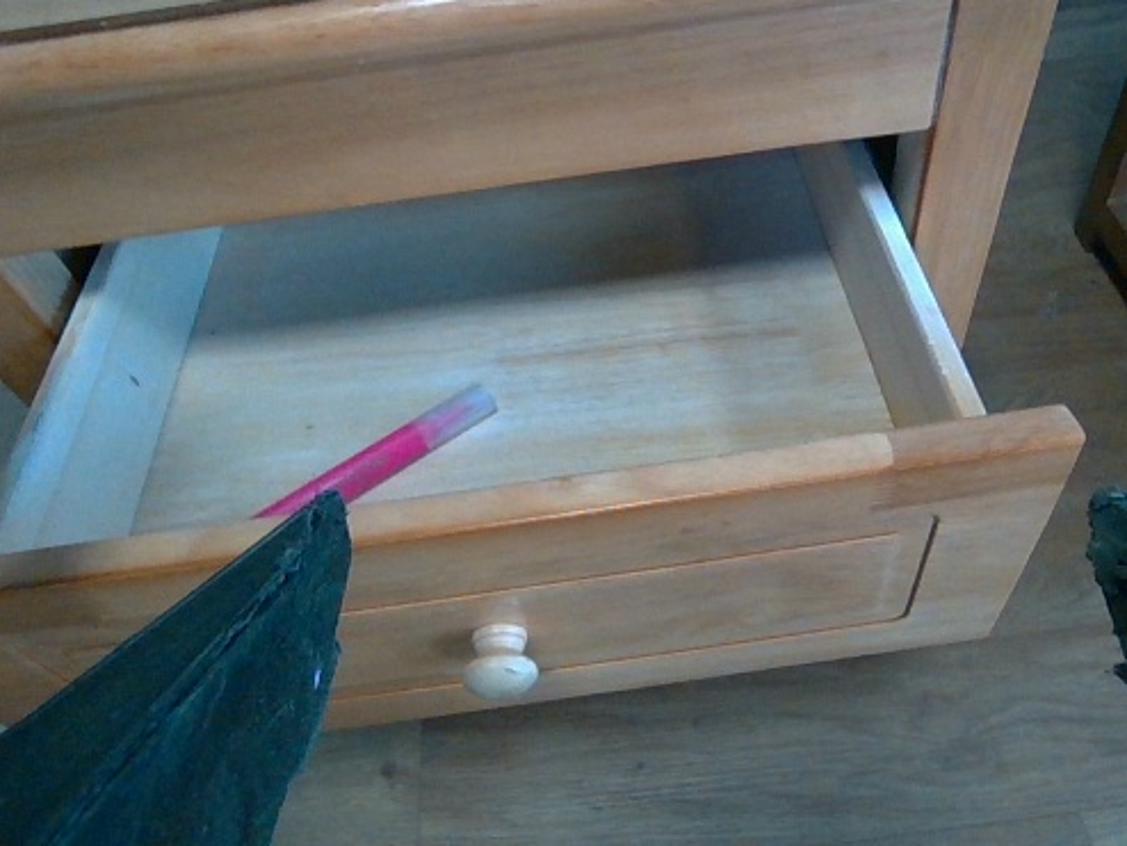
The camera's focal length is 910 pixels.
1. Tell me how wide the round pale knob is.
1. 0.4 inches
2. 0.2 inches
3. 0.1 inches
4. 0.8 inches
4.
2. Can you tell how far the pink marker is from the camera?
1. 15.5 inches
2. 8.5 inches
1.
